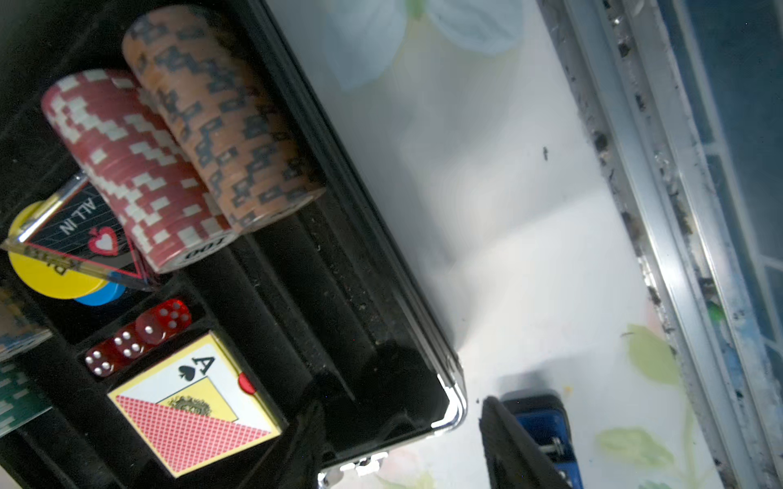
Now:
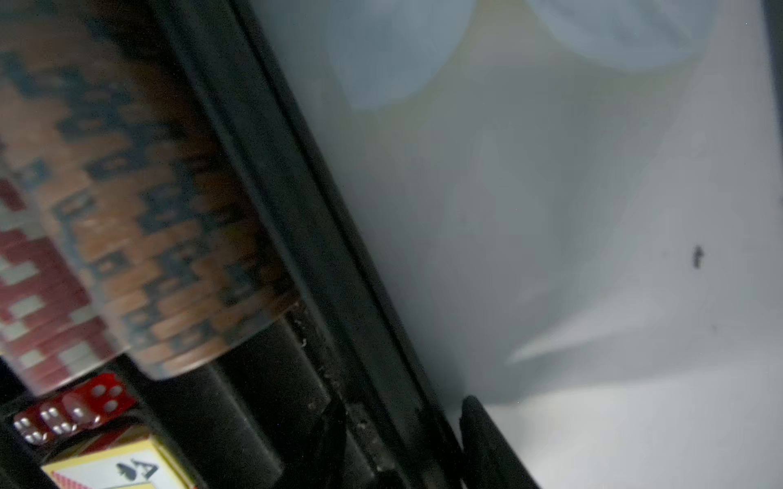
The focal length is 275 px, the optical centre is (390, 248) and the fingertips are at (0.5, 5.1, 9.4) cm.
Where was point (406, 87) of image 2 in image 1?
[372, 73]
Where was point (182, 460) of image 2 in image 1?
[233, 349]
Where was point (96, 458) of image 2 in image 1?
[161, 367]
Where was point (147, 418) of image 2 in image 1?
[205, 320]
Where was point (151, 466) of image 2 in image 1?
[209, 359]
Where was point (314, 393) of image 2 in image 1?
[327, 284]
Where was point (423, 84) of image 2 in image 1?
[382, 71]
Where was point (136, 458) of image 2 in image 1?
[196, 356]
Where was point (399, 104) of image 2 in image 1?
[368, 85]
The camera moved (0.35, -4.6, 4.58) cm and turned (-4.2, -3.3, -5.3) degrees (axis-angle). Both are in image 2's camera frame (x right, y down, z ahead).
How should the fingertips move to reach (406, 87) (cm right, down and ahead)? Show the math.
Same point in image 1: (372, 73)
Lens distortion: small, but non-square pixels can throw off triangulation
Estimated depth: about 7.6 cm
Right of the camera: about 0.5 cm
Down from the camera: about -4.1 cm
Offset = (right, down, depth) - fingertips = (0.5, -4.1, 7.6) - (0.5, 5.1, 9.4) = (0.0, -9.2, -1.8) cm
If I closed now, would that point be between the fingertips? no
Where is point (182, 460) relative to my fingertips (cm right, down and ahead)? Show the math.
Same point in image 1: (233, 349)
Lens distortion: small
Corrected for the turn = (233, 349) rotated by (4.2, 3.3, 5.3) degrees = (249, 311)
Parallax in y = 311 - 460 = -149 px
Pixels from centre = 311 - 248 = 63 px
Depth = (focal length * move down - pixels from centre * move ahead) / parallax = (275 * (-4.6) - 63 * 4.58) / (-149) = (-1265 - 288.54) / (-149) = -1553.54 / (-149) = 10.4 cm
Right of the camera: about -7.9 cm
Down from the camera: about 7.5 cm
Offset = (right, down, depth) - fingertips = (-7.9, 7.5, 10.4) - (0.5, 5.1, 9.4) = (-8.4, 2.4, 1.0) cm
If I closed now, would that point be between the fingertips? no
